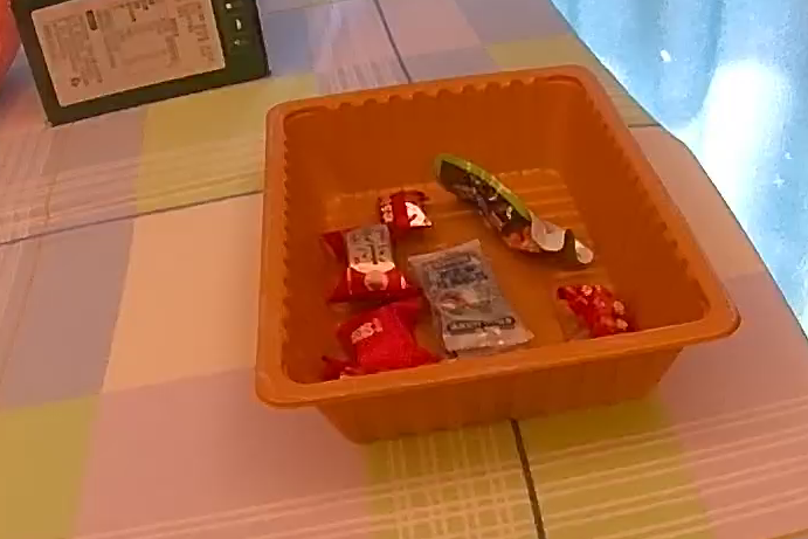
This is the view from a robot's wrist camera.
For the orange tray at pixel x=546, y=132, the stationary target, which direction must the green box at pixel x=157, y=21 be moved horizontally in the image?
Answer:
Right
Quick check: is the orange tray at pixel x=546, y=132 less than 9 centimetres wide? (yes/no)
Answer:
No
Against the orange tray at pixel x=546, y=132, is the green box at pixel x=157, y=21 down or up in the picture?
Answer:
Up
